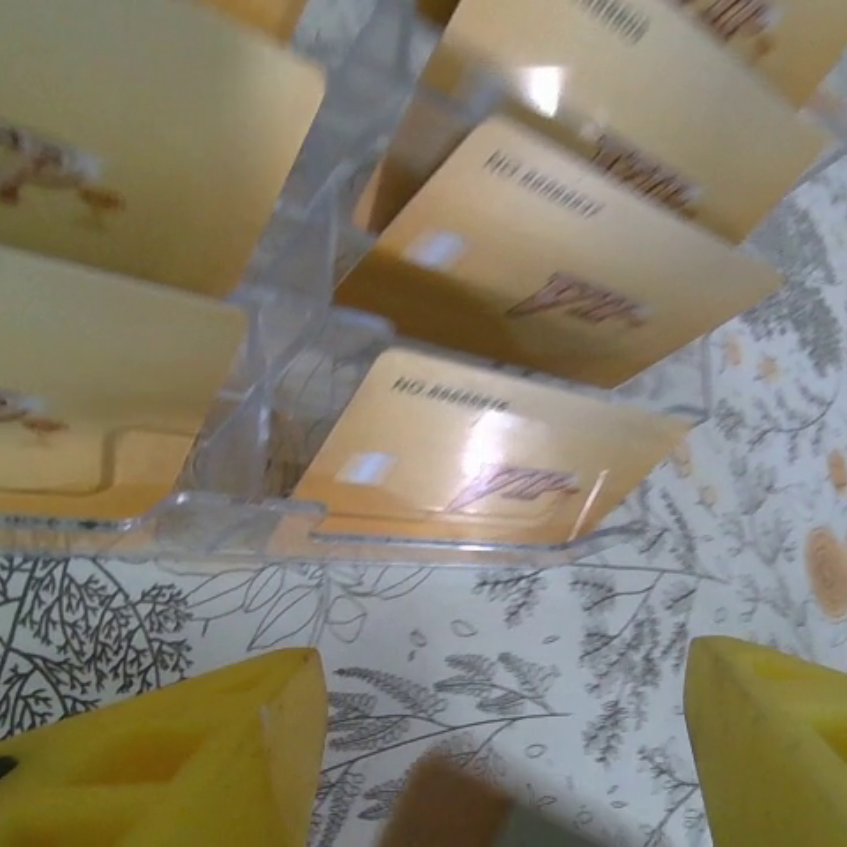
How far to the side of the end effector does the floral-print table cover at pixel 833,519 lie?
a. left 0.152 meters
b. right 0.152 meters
b. right 0.152 meters
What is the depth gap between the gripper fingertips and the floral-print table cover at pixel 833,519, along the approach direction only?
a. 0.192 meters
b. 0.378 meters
a. 0.192 meters
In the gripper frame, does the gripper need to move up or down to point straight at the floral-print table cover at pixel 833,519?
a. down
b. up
a. down
